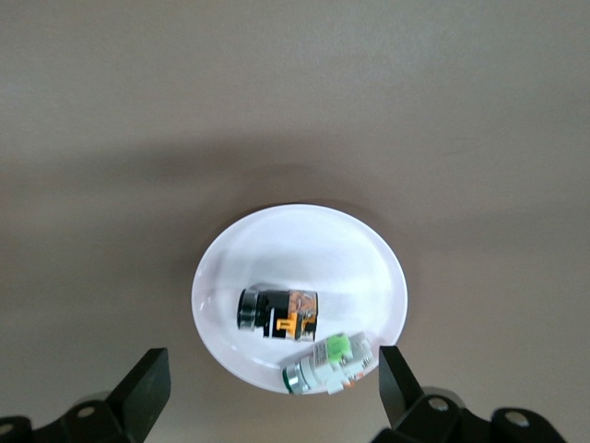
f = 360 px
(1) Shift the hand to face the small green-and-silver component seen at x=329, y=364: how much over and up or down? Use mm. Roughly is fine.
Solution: right by 40 mm and down by 78 mm
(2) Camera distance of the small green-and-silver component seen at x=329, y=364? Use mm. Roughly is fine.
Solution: around 307 mm
